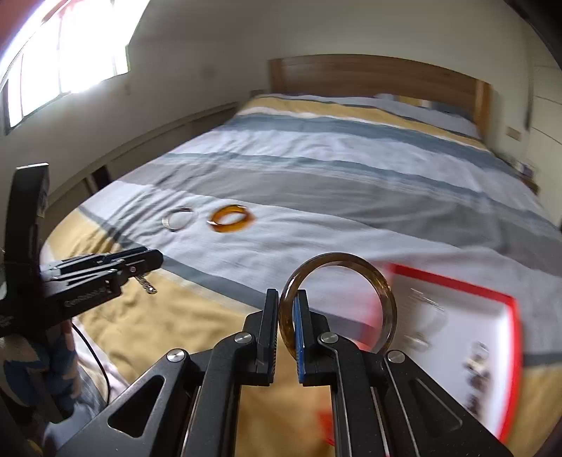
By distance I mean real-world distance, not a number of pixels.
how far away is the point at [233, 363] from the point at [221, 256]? 27.0 centimetres.
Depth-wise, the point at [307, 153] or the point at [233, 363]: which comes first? The point at [233, 363].
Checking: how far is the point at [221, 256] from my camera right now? 31.7 centimetres.
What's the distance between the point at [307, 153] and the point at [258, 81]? 163.0 centimetres.
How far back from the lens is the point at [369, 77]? 120.1 centimetres.
